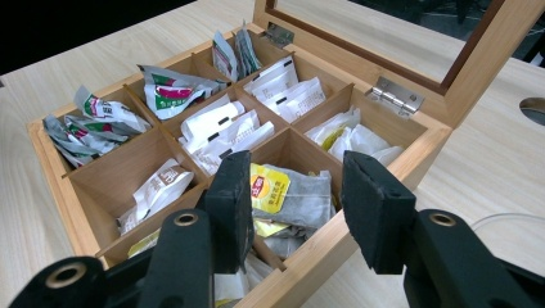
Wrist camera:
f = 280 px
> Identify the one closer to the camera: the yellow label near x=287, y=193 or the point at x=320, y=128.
The yellow label near x=287, y=193 is the nearer one.
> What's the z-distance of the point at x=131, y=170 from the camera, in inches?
It's 8.4 in away.
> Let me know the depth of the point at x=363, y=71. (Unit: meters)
0.228 m from the camera.
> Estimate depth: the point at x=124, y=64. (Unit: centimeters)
I'd estimate 40.4 cm.
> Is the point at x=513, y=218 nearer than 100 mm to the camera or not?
no
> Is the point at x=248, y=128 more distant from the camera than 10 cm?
yes
